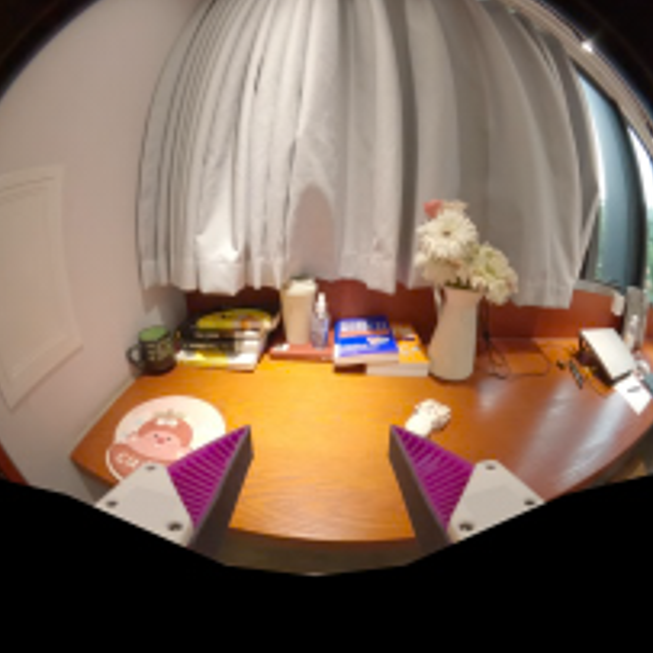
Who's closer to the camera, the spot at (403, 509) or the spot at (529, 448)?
The spot at (403, 509).

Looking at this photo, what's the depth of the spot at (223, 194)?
526 mm.

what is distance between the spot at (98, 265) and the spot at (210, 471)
555 mm.

